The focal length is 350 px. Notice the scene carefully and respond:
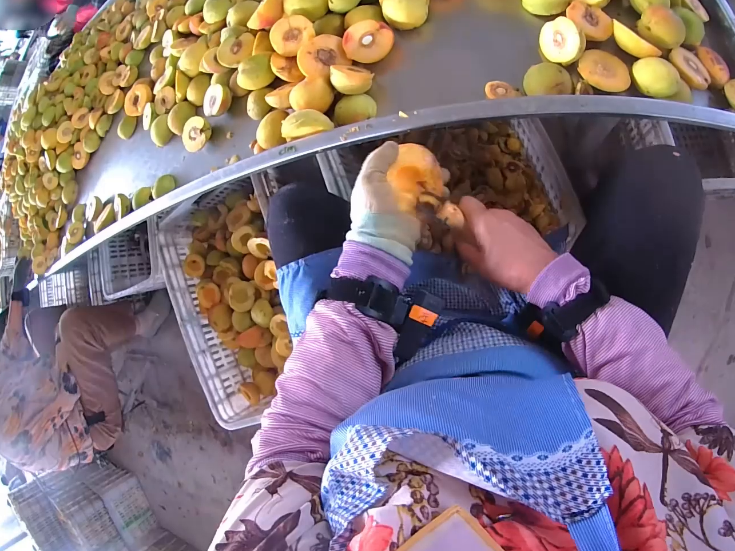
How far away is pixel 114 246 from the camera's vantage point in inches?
38.93

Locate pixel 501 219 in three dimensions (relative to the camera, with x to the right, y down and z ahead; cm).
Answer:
(12.2, -5.4, 30.6)

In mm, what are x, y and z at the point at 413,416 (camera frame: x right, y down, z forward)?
(26, 81, 189)

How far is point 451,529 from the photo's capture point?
131 millimetres

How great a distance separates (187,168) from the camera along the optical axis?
0.551 m

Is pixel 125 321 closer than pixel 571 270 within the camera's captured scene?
No

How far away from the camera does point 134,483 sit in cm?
136.2

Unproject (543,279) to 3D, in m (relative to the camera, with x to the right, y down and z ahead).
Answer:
(0.149, 0.000, 0.274)

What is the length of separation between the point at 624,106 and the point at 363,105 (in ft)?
0.979

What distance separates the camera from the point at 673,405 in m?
0.193

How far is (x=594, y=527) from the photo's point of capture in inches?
4.09

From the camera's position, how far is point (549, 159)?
0.453 m

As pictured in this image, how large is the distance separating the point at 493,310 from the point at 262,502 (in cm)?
32.1

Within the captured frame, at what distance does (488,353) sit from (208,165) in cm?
51.8

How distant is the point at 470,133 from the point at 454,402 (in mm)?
567

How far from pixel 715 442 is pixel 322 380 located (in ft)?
1.058

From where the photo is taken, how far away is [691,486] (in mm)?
107

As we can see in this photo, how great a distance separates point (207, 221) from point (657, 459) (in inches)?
35.75

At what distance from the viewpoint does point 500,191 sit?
0.581 m
